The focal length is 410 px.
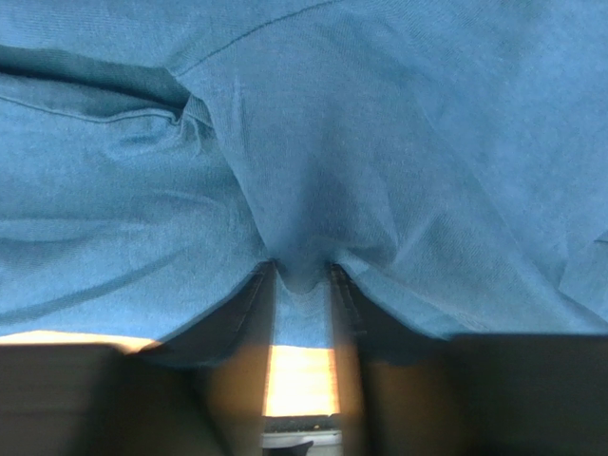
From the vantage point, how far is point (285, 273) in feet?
0.51

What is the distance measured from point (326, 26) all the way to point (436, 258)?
7.9 cm

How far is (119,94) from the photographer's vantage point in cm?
13.0

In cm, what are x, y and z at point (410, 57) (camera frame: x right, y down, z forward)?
(3.2, -5.2, 12.3)

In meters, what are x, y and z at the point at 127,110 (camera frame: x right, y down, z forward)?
(-0.056, -0.038, 0.130)

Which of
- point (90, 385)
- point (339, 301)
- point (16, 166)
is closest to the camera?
point (90, 385)

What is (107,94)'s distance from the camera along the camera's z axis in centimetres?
12.9

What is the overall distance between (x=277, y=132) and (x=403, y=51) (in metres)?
0.04

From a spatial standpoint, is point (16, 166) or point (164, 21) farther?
point (16, 166)

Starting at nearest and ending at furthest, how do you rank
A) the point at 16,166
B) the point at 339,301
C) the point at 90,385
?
the point at 90,385, the point at 339,301, the point at 16,166

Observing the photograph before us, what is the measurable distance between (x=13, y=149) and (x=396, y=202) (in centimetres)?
12.7

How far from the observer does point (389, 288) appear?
165 mm

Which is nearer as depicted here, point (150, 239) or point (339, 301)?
point (339, 301)

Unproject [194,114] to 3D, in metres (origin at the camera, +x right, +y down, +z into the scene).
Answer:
(-0.034, -0.036, 0.128)

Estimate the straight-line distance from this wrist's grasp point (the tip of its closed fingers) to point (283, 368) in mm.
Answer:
79

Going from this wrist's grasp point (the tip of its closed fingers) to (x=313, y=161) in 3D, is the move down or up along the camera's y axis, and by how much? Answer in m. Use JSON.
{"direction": "up", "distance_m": 0.037}

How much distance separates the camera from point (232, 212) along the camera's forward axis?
0.15 meters

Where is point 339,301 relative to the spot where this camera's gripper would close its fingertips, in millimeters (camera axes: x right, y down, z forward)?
(11, 3, -43)

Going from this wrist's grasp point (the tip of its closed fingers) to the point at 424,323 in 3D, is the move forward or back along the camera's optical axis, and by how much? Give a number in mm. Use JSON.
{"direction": "forward", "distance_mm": 31}

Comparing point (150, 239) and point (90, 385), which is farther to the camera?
point (150, 239)

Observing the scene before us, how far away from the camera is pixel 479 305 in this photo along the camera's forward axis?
0.15 metres

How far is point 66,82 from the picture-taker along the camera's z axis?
127 mm

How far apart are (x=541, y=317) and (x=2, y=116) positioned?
0.647 ft

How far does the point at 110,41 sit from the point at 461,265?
12.6 cm

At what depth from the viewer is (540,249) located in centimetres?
17.0

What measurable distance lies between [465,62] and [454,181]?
3.8 cm

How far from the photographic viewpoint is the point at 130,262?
147 mm
